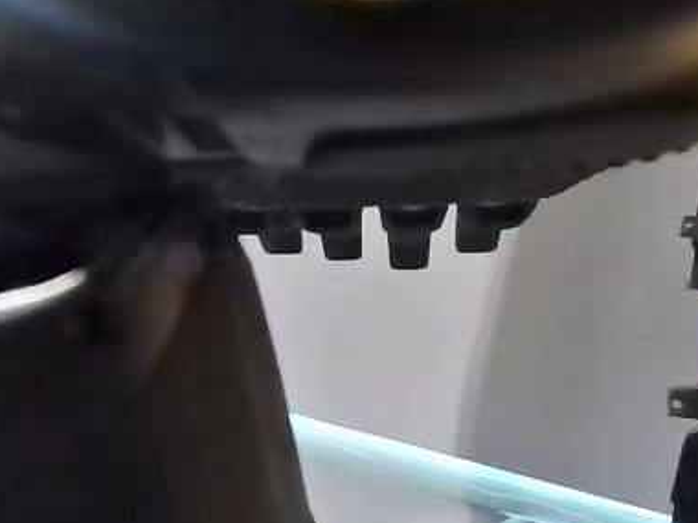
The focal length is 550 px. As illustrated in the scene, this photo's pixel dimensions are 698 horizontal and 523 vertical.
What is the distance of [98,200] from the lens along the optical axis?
0.060 metres

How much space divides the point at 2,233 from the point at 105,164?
0.014 metres

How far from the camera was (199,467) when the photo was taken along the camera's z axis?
0.058 meters

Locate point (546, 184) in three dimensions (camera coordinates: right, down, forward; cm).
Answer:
(2.5, -1.0, 7.2)

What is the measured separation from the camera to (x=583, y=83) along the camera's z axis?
0.059 meters

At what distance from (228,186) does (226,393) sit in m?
0.024

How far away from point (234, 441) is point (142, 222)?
2.7 cm

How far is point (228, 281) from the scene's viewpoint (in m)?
0.062

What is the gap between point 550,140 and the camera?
6.3 centimetres

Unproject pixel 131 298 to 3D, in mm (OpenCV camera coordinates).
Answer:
(-21, 4, 52)

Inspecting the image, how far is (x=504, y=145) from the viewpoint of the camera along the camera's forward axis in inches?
2.49

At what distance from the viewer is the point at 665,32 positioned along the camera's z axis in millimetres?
58

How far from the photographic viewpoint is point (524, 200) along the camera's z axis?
78 millimetres

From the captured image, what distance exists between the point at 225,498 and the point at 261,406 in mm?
11

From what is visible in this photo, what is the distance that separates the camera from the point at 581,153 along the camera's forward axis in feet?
0.215

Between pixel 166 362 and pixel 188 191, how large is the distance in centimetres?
1.9

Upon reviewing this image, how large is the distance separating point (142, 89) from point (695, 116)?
0.060 meters

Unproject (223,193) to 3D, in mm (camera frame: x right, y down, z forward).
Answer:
(-15, -8, 65)
